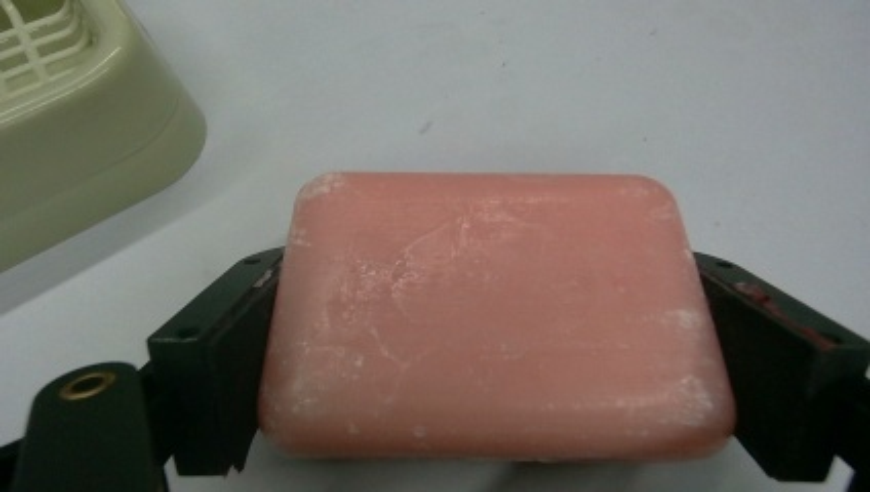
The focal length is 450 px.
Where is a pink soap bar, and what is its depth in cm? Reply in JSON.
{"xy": [493, 333], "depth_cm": 6.9}
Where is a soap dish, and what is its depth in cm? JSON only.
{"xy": [101, 117], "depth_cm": 9.9}
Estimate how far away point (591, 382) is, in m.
0.07
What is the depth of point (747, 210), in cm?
11.8
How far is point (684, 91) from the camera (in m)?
0.14
